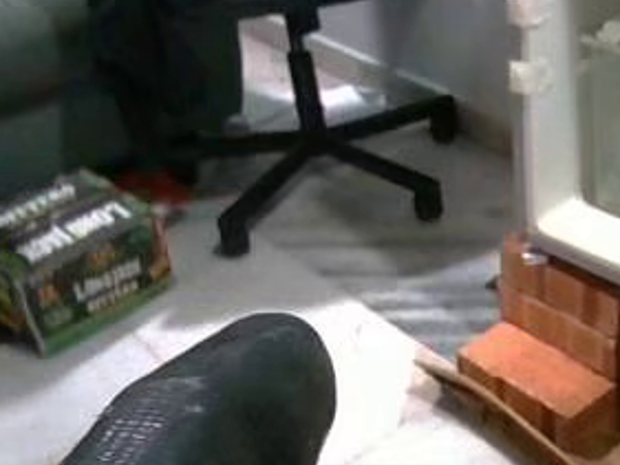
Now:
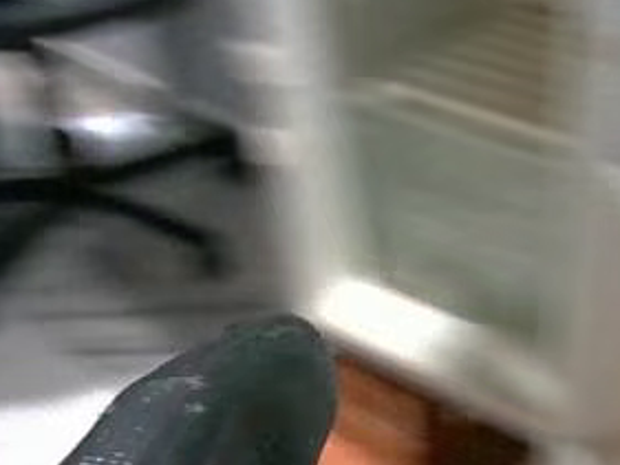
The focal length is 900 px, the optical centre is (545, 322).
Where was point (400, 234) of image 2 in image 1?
[612, 160]
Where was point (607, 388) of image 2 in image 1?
out of view
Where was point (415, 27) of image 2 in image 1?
out of view
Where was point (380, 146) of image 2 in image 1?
[602, 81]
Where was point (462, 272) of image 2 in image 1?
out of view
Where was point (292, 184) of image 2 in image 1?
[529, 110]
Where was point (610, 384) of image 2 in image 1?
out of view
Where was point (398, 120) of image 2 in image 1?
out of view
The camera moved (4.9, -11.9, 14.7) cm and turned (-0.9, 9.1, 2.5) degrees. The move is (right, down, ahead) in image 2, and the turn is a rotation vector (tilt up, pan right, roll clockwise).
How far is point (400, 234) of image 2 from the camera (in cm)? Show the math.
In image 1: (612, 160)
Lens distortion: small
With the camera's turn undone = (612, 160) rotated by (0.9, -9.1, -2.5) degrees = (461, 145)
Disparity in y = 145 - 234 = -89 px
Pixels from centre = 145 - 322 = -177 px
Depth = (focal length × move down - pixels from centre × move ahead) / disparity = (900 × (-11.9) - (-177) × 14.7) / (-89) = (-10710 - (-2601.9)) / (-89) = -8108.1 / (-89) = 91.1 cm
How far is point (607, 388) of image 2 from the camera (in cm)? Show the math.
In image 1: out of view, so can't triangulate
Depth by eye ≈ 54.4 cm
